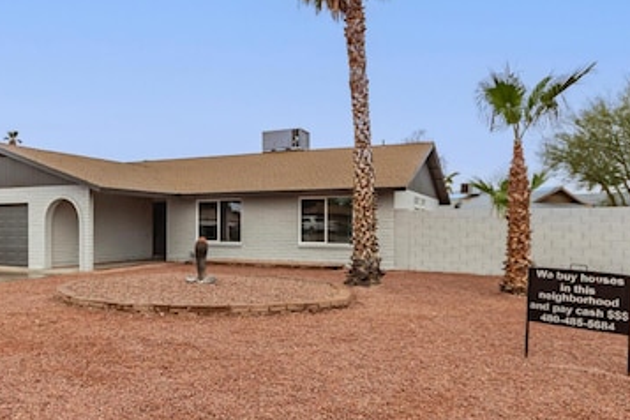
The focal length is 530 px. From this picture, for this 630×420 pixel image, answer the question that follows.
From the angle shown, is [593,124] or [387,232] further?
[593,124]

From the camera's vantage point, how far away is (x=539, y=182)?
43.0 feet

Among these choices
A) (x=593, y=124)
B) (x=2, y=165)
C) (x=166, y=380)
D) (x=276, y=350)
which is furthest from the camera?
(x=593, y=124)

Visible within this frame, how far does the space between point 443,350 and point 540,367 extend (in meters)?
1.08

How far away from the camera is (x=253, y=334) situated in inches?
293

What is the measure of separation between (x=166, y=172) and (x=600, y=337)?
1705cm

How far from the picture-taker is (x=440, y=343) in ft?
24.3

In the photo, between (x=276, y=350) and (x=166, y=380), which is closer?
(x=166, y=380)

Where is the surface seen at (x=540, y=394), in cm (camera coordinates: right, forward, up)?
(213, 552, -179)

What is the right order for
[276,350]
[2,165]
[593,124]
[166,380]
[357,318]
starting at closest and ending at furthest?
1. [166,380]
2. [276,350]
3. [357,318]
4. [2,165]
5. [593,124]

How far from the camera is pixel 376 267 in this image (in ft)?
43.5

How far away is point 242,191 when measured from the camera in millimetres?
17808

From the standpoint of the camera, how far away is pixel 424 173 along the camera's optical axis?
2077 cm

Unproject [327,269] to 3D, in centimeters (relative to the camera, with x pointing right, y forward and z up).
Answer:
(30, 1699, -188)

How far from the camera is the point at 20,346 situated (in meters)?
6.29

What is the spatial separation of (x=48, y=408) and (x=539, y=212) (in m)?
14.2

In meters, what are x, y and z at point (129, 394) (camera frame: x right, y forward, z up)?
(-1.76, 4.78, -1.75)

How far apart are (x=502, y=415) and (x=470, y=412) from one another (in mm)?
252

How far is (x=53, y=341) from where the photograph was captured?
659cm

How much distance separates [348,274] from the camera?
13.2 m

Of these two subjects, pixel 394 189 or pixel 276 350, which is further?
pixel 394 189

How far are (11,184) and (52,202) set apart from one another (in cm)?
187

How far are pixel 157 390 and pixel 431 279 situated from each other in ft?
36.4
